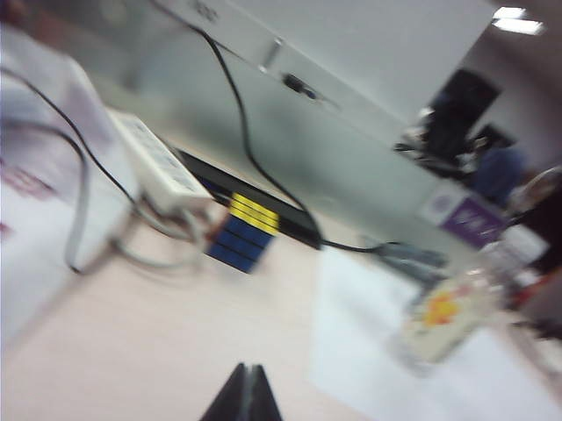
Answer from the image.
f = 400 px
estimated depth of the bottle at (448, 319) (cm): 45.6
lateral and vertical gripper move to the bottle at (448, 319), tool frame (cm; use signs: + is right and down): 18.9, 25.0
